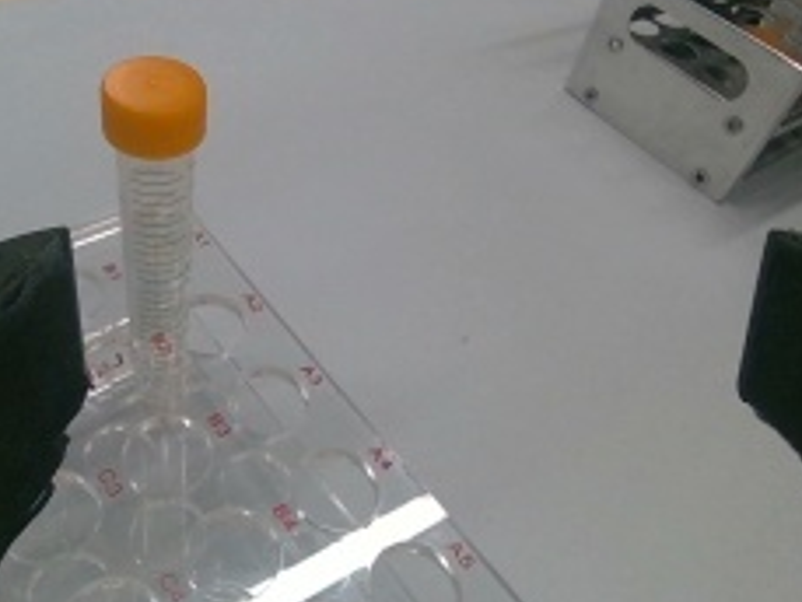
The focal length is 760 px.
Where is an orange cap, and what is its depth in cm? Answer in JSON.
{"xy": [155, 92], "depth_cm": 14.8}
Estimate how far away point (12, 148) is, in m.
0.31
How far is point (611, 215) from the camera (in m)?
0.34
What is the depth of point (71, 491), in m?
0.14
